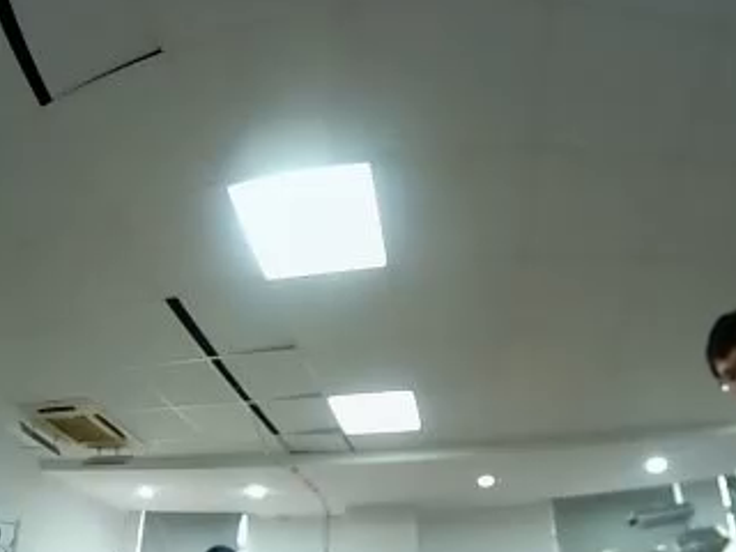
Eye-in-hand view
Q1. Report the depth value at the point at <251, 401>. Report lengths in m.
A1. 3.299 m.

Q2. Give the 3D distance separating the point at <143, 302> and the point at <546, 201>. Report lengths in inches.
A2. 81.2 in.

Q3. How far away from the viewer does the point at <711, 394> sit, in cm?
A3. 309.5 cm.

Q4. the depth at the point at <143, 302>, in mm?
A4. 2473 mm.

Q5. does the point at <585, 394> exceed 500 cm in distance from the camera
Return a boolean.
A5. False

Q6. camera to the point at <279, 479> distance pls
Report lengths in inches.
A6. 169.1 in.

